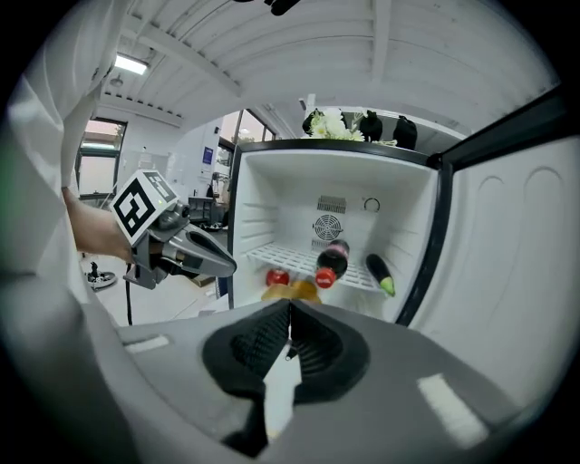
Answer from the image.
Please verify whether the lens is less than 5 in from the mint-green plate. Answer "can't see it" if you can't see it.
can't see it
